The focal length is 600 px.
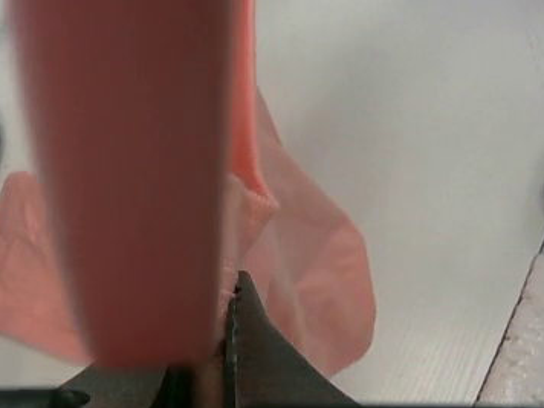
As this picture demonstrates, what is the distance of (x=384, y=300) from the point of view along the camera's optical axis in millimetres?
496

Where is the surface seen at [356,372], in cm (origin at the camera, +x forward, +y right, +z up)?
(46.7, 6.6, -13.2)

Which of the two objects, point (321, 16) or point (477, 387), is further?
point (321, 16)

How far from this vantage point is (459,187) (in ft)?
1.815

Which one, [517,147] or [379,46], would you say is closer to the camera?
[517,147]

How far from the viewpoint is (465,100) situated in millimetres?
601

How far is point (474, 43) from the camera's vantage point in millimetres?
638

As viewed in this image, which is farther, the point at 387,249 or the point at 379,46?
the point at 379,46

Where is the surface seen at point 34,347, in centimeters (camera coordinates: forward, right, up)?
(45.9, -18.8, -11.4)

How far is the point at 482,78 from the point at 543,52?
3.19 inches

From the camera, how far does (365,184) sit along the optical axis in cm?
54.8

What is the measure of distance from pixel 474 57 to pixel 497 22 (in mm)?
61

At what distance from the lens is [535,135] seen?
586mm

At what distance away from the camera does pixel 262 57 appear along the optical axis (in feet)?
2.008

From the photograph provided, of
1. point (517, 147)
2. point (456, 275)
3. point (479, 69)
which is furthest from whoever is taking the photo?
point (479, 69)

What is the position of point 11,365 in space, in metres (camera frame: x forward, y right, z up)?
(0.451, -0.204, -0.127)

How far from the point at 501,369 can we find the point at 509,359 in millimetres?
10

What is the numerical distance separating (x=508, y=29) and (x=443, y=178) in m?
0.210

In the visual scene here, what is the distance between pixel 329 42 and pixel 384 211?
0.201 m

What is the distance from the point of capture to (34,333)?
0.463m

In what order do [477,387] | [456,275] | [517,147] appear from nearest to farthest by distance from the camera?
[477,387]
[456,275]
[517,147]

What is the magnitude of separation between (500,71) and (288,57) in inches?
8.60

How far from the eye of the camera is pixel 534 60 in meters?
0.632
